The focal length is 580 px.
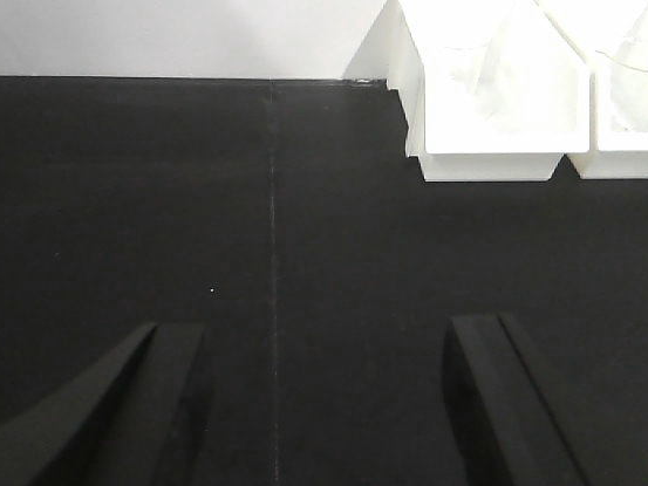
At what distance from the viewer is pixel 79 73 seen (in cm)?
68.4

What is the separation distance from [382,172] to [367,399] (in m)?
0.252

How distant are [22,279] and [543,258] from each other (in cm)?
43.1

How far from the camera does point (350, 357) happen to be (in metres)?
0.426

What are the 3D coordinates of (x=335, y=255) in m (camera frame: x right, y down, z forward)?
(0.010, 0.011, 0.498)

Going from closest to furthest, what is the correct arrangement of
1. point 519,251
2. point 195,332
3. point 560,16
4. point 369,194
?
point 195,332 < point 519,251 < point 369,194 < point 560,16

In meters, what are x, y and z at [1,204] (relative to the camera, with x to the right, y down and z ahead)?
(-0.289, -0.035, 0.523)

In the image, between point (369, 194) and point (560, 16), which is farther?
point (560, 16)

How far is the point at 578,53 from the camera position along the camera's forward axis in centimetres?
55.6

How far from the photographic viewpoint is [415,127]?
579 millimetres

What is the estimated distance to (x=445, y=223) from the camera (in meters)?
0.532

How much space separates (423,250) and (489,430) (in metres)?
0.426

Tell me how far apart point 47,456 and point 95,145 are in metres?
0.570

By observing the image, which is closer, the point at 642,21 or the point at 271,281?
the point at 271,281

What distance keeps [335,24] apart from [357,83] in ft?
0.253

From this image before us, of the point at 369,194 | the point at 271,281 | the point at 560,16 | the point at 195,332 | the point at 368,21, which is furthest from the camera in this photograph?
the point at 368,21

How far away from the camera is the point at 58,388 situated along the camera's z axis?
1.311ft

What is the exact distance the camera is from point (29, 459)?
7.3cm

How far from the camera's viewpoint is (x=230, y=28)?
657 mm

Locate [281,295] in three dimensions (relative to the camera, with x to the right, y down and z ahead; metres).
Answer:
(-0.034, 0.042, 0.465)

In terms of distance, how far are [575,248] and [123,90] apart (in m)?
0.516

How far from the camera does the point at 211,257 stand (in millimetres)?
490

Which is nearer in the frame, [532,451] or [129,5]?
[532,451]
